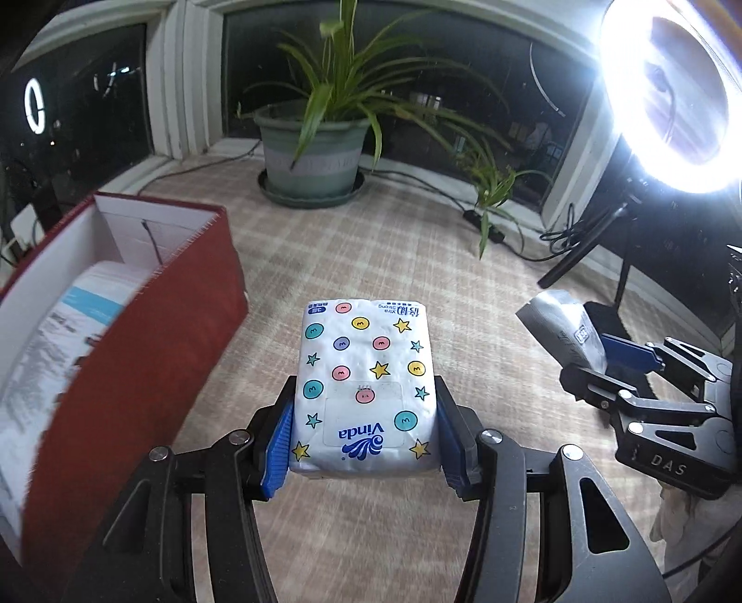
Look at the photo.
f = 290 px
> The open red box vs the pouch, which is nearer the lens?
[A] the pouch
[B] the open red box
B
> Give your best guess for how wide the white Vinda tissue pack is.
[A] 10.2 cm
[B] 20.3 cm
[C] 40.5 cm
[D] 5.1 cm
D
> how far between the pouch at (563, 331) and the white Vinda tissue pack at (366, 385)
[A] 12.4 cm
[B] 5.8 cm
A
> i need the depth for the potted plant
[A] 29.0 cm
[B] 15.1 cm
A
